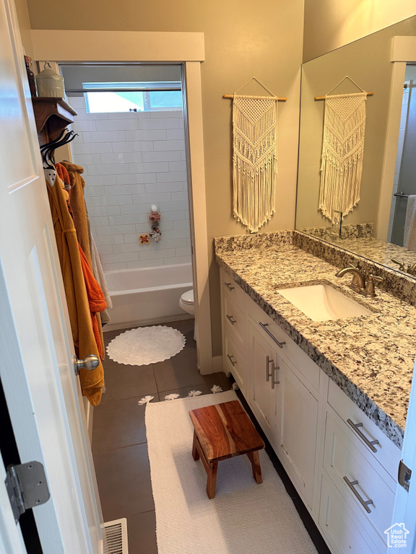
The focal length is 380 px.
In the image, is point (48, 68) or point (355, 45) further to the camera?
point (355, 45)

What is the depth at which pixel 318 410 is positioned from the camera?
138 centimetres

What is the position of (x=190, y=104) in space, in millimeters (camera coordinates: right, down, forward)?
(-106, -1035, 2279)

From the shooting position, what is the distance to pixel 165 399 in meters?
2.56

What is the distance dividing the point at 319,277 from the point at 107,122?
2909mm

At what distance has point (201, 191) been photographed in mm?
2451

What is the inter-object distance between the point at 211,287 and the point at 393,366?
63.2 inches

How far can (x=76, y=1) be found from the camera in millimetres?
2010

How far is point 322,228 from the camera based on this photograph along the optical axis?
8.05 ft

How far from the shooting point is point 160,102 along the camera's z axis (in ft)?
13.1

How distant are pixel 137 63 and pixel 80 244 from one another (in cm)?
118

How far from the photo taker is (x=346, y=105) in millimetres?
2113

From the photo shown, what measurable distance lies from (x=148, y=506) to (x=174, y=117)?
3565 mm

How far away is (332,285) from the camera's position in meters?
1.98

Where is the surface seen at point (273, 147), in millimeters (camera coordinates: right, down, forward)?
(431, -854, 2500)

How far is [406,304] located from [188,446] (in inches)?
54.6

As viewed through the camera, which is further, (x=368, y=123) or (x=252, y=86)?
(x=252, y=86)

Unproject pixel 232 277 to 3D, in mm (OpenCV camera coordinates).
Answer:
(151, 2, 2299)

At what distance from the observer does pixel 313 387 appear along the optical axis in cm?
140

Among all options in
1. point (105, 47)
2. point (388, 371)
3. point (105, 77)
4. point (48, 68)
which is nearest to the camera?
point (388, 371)

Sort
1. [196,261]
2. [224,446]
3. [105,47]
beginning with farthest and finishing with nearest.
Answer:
[196,261]
[105,47]
[224,446]

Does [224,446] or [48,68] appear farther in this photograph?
[224,446]

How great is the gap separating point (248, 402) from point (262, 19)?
90.3 inches
